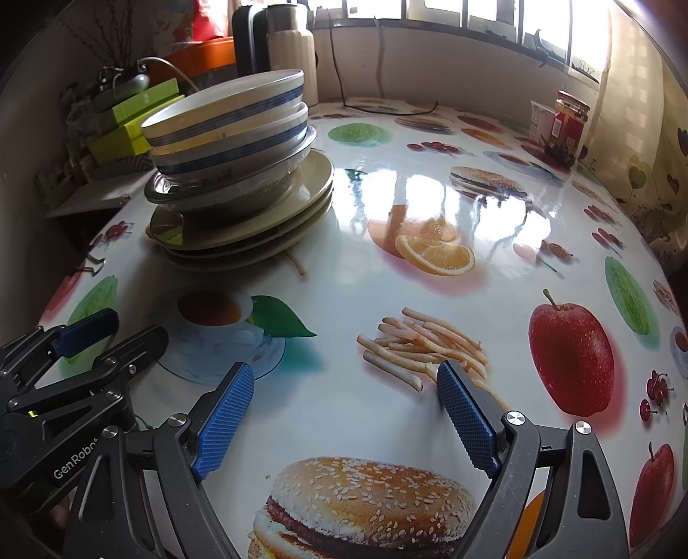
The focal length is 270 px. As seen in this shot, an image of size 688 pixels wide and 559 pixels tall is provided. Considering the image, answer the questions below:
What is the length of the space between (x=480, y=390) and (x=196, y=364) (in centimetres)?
13.9

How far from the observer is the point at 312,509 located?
8.2 centimetres

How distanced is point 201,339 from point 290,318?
5.5 cm

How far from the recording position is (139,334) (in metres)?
0.111

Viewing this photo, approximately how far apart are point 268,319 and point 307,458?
0.077 meters

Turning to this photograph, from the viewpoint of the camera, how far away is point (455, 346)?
12.7cm

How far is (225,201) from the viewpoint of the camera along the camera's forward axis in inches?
5.13

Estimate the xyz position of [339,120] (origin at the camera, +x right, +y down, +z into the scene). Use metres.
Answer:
(-0.007, -0.278, 0.365)

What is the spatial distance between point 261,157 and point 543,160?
44.4 cm

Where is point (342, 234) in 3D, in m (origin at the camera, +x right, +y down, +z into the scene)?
(-0.001, -0.041, 0.183)

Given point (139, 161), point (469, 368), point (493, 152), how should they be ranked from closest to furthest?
point (469, 368)
point (493, 152)
point (139, 161)

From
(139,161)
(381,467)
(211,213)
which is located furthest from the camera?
(139,161)

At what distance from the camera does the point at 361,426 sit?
10.6 cm

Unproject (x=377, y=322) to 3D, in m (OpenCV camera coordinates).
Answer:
(0.018, 0.016, 0.138)

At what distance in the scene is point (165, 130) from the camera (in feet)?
0.309

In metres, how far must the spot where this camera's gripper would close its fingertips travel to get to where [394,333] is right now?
0.030

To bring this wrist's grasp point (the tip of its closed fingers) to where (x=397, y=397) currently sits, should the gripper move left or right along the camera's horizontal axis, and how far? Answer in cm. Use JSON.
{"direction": "right", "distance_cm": 2.3}

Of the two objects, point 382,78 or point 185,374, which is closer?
point 185,374

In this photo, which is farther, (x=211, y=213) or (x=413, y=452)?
(x=211, y=213)

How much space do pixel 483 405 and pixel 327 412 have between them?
6.7cm

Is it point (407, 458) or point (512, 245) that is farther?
point (512, 245)

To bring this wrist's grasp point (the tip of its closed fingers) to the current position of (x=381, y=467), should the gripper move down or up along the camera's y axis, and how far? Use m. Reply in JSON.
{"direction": "down", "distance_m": 0.038}

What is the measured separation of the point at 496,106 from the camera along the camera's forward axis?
1.448 feet

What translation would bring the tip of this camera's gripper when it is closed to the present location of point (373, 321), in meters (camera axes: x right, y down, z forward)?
(0.015, -0.021, 0.010)

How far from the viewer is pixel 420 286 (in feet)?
0.499

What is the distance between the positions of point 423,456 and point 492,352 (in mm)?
66

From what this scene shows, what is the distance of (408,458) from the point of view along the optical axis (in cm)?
9.5
